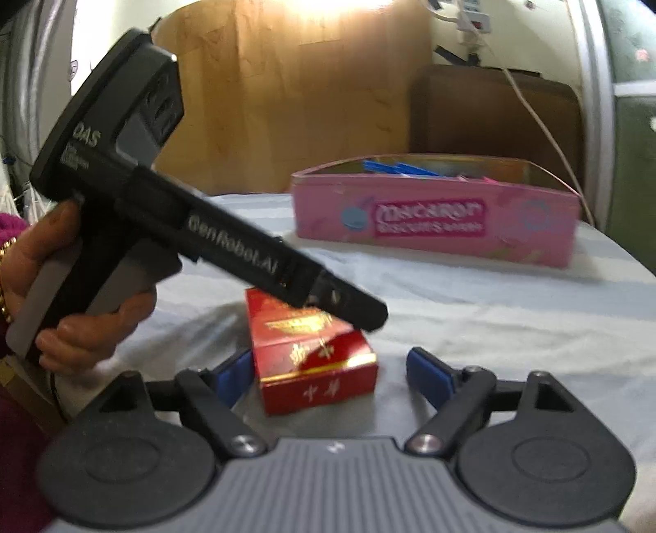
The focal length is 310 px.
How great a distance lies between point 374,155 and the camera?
1.740ft

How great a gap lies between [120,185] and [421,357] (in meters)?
0.133

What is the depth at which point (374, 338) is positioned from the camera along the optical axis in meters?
0.171

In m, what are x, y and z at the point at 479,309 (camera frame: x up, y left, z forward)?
(-0.020, -0.094, 0.185)

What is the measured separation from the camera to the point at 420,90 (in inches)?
18.61

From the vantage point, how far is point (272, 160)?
0.624 meters

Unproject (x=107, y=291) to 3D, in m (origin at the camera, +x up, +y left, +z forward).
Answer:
(-0.006, 0.108, 0.113)

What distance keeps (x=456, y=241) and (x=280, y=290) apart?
206mm

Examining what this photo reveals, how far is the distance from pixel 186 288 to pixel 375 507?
10.09 inches

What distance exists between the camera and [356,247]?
29.5 cm

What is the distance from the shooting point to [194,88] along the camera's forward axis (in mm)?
578

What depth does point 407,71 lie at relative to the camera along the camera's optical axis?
463 mm

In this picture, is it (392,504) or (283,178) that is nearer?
(392,504)

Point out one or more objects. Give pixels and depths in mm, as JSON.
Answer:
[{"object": "wooden board", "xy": [287, 102], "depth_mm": 550}]

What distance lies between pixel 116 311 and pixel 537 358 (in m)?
0.226

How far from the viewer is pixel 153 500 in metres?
0.034

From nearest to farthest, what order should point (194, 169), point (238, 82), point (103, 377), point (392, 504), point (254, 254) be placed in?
point (392, 504)
point (254, 254)
point (103, 377)
point (238, 82)
point (194, 169)
